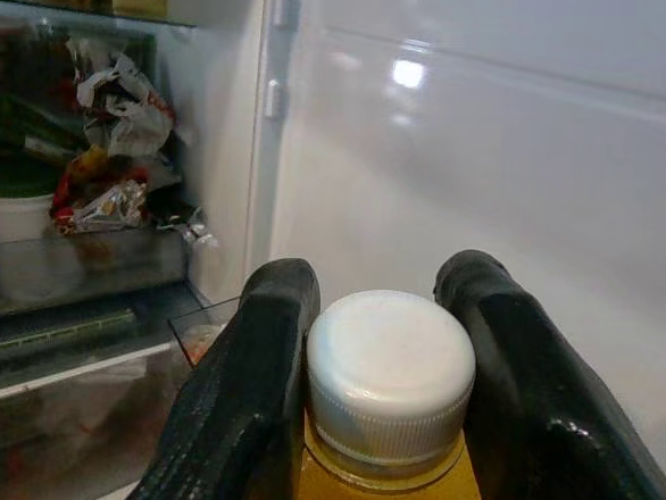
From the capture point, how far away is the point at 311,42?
39.5 centimetres

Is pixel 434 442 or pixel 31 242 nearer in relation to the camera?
pixel 434 442

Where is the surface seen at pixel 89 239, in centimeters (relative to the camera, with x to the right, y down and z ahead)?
(-32.3, -1.5, 61.7)

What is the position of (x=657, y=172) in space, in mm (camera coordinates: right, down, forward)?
(140, -34, 195)

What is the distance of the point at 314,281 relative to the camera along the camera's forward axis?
8.7 centimetres

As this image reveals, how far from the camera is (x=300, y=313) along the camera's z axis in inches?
2.84

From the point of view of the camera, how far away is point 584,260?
228 mm

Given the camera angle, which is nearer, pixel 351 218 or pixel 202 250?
pixel 351 218

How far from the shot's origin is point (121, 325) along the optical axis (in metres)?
0.641

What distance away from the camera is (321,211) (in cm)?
42.5

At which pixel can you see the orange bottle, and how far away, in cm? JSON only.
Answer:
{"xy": [388, 480], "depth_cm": 7.1}

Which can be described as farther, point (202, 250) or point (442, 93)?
point (202, 250)

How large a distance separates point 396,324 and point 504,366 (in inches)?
0.72

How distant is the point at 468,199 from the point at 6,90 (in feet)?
2.072

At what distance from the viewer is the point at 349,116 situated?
1.209 ft

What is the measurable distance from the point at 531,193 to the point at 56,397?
0.573 m

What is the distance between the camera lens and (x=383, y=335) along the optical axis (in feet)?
0.238

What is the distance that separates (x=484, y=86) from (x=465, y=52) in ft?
0.083
